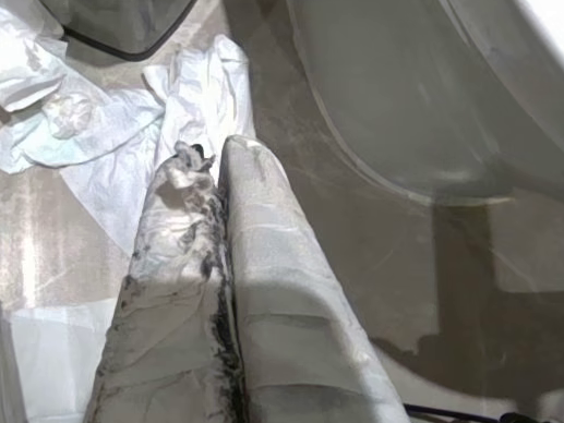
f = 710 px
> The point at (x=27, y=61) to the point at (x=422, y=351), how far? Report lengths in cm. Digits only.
44.3
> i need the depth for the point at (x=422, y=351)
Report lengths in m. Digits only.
0.693
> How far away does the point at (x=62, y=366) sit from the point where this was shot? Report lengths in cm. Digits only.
59.7
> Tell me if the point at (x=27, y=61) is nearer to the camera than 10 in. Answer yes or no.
No
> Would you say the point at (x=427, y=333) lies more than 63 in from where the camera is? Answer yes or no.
No
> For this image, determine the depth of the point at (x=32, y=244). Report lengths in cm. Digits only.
57.6
